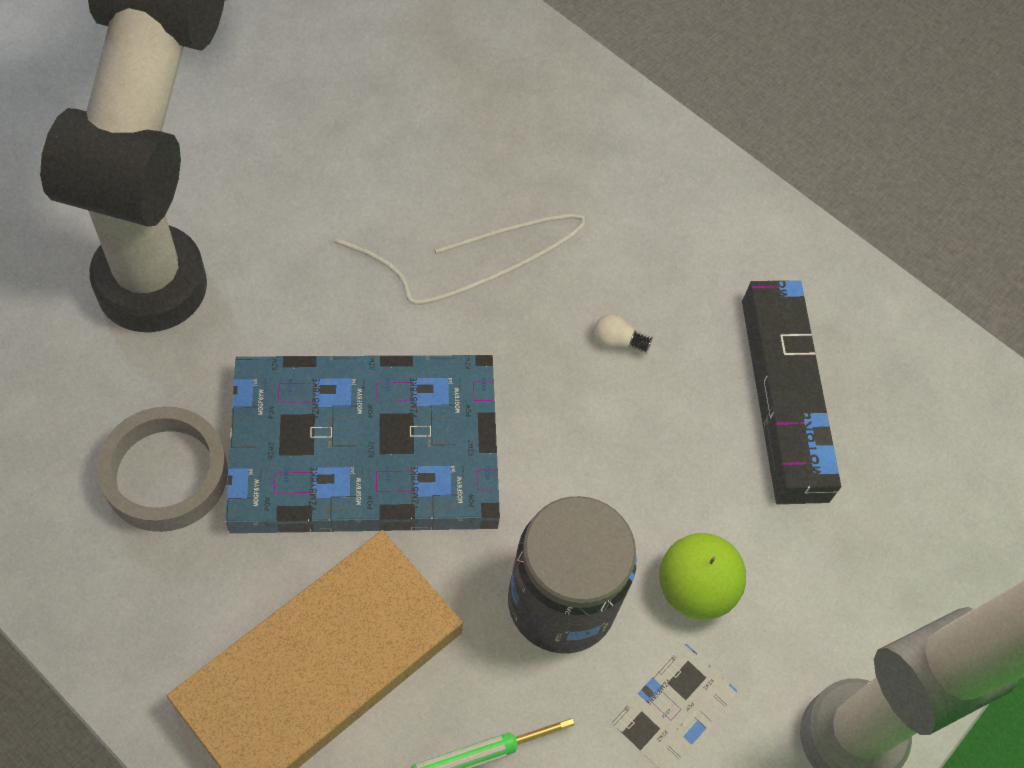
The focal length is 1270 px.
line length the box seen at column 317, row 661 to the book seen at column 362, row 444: 0.177 metres
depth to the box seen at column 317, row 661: 0.922 metres
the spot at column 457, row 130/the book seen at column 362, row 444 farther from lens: the spot at column 457, row 130
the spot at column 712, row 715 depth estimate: 0.953 metres
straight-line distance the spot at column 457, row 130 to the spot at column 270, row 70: 0.189 metres
